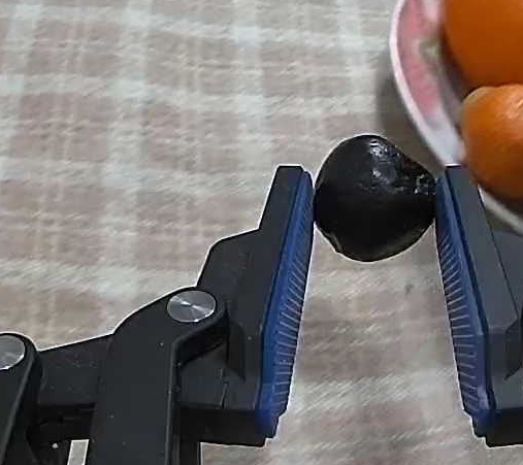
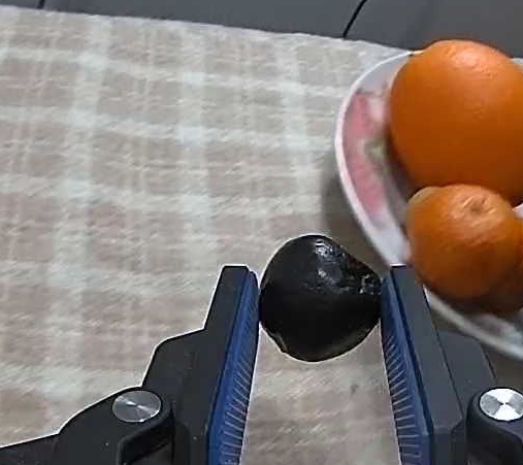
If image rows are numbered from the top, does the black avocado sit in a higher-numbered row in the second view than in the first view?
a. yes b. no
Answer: a. yes
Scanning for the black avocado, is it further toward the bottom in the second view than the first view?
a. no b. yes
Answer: b. yes
